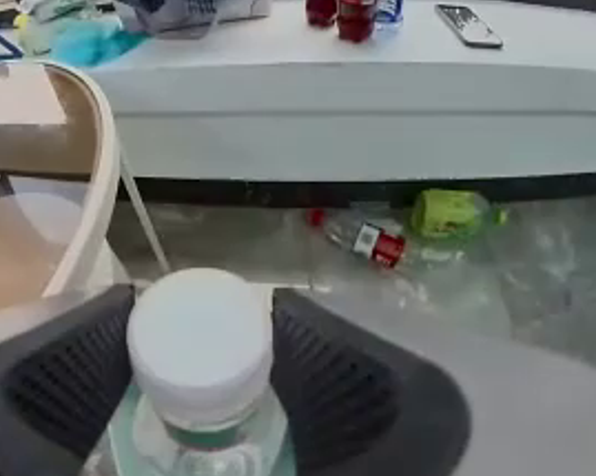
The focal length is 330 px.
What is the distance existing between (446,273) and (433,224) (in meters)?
0.098

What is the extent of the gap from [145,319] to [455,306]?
668 millimetres

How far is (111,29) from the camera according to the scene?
0.456 meters

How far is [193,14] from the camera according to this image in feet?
1.370

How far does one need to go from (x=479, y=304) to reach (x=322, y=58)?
539 millimetres

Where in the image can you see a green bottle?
(457, 215)

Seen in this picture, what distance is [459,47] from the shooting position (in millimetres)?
478

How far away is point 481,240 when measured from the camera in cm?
72.5

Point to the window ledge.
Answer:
(435, 91)

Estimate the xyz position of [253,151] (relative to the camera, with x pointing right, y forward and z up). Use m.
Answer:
(-0.075, 0.576, 0.150)

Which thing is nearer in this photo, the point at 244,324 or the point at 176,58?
the point at 244,324

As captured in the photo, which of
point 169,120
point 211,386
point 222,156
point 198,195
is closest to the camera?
point 211,386

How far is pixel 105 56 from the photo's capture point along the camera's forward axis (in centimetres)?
42.8

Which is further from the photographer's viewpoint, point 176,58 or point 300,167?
point 300,167

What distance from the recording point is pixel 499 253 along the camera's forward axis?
0.711 metres

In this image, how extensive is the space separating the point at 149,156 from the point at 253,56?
28.3cm

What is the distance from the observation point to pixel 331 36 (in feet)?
1.579

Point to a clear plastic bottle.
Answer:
(196,397)

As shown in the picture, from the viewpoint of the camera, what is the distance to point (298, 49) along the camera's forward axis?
17.92 inches

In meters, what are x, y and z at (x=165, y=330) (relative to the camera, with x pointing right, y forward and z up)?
(-0.035, 0.091, -0.028)
